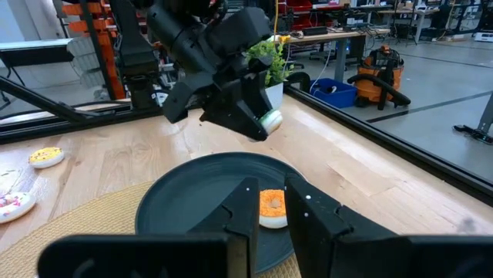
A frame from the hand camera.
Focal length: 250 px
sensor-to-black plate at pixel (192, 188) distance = 329 millimeters
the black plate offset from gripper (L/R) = left: 83 millimeters
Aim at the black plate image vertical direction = down
